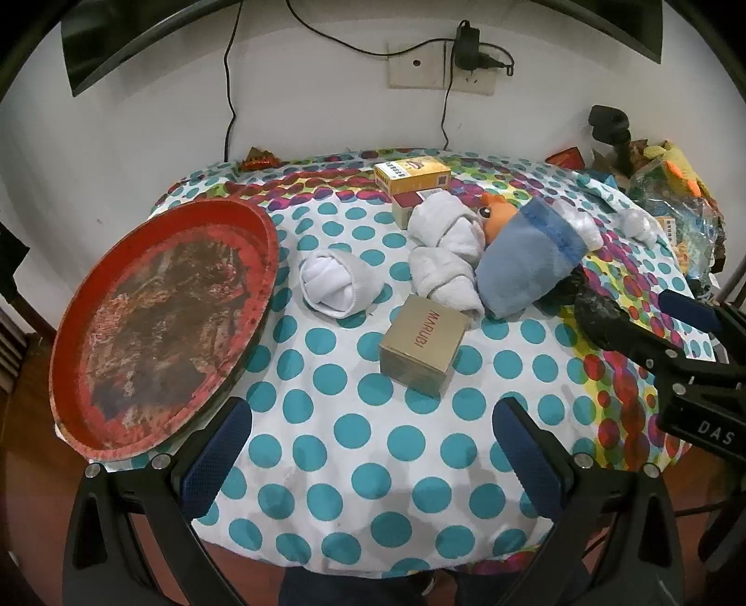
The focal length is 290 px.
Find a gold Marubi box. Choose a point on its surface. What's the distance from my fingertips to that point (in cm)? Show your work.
Where the fingertips would meet: pixel (371, 391), depth: about 13.1 cm
Gold Marubi box: pixel (422, 345), depth: about 16.6 cm
Ahead = object depth - fingertip depth = 16.6 - 13.1 = 3.5 cm
Right of the fingertips: about 3.0 cm
Down from the fingertips: about -1.8 cm
Straight-line distance = sqrt(ahead^2 + right^2 + down^2) = sqrt(3.5^2 + 3.0^2 + (-1.8)^2) = 4.9 cm
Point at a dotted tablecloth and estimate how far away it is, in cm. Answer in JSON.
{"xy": [355, 448], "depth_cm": 17.3}
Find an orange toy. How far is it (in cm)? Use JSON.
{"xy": [499, 212], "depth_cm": 23.9}
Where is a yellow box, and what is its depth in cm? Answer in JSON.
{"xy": [413, 175], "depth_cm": 31.3}
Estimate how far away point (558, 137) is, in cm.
37.3
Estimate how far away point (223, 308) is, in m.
0.25
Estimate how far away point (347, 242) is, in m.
0.29
